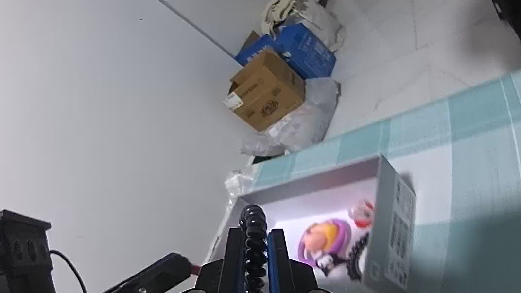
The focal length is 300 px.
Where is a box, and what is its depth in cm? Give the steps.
Pixel: (266, 89)
Edges: (240, 117), (290, 68)
Size in pixels = sqrt((290 - 240)**2 + (117 - 68)**2) = 70 px
Actual size ~ 28.9 cm
Depth = focal length * actual size / size in pixels = 300 * 28.9 / 70 = 123.9 cm
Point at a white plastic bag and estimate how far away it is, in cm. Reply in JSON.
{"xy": [303, 127], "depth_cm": 110.2}
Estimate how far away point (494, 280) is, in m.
0.133
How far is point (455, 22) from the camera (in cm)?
86.4
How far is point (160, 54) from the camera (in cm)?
115.8
